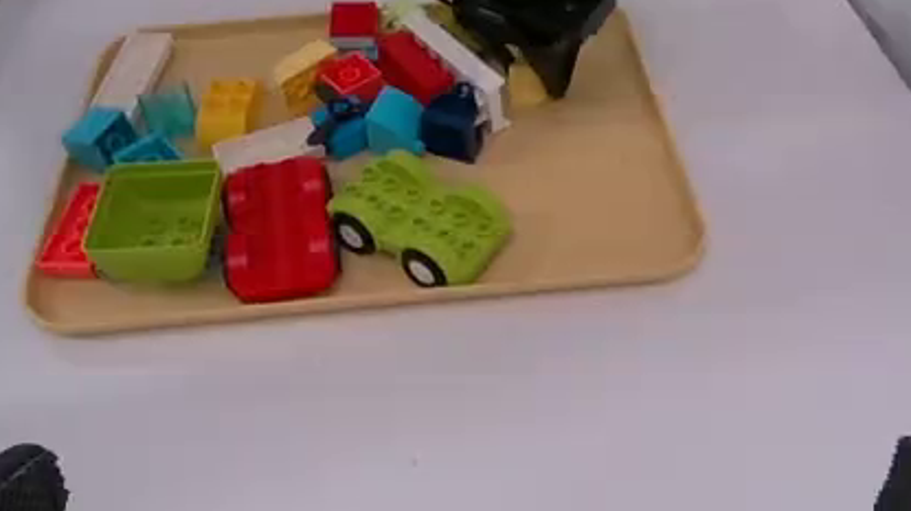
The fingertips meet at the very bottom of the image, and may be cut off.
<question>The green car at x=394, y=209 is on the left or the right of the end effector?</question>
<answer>Left.</answer>
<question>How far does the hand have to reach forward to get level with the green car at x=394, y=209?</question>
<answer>35.8 cm.</answer>
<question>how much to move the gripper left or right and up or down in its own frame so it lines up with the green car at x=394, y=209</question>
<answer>Left 4.6 cm, down 15.6 cm.</answer>
